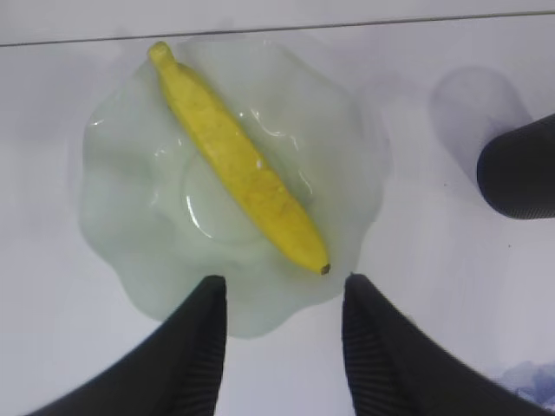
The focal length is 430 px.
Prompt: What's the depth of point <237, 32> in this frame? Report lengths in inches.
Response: It's roughly 14.4 inches from the lens.

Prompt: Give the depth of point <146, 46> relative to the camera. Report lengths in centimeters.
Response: Somewhere near 35.9 centimeters.

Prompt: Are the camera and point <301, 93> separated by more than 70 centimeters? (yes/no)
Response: No

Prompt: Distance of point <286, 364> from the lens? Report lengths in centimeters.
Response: Roughly 34.8 centimeters.

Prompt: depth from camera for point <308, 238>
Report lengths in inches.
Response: I'd say 12.1 inches.

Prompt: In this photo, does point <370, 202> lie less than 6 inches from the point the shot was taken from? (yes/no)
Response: No

